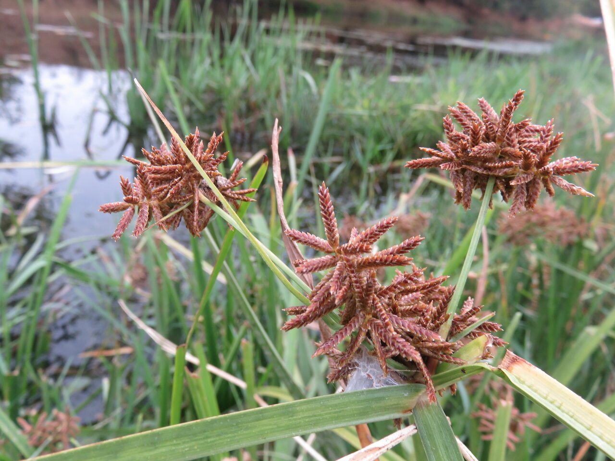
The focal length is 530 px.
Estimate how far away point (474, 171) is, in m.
0.115
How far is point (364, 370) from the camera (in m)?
0.109
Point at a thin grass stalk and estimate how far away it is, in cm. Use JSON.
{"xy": [226, 206], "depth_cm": 10.3}
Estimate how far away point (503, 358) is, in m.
0.099
